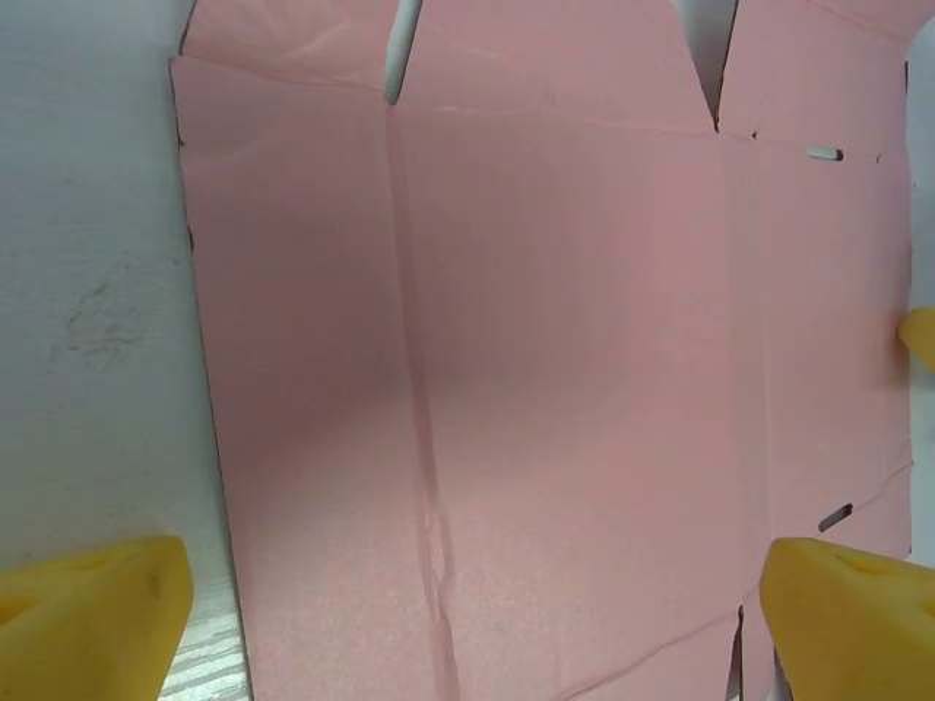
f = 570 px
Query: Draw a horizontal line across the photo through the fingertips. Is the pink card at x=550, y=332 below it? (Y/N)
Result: N.
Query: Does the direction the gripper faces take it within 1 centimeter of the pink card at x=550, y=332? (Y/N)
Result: N
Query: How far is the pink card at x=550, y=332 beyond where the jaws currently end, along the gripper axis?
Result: About 59 millimeters, forward only.
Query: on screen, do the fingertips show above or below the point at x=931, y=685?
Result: The fingertips appear above the point at x=931, y=685 in the picture.
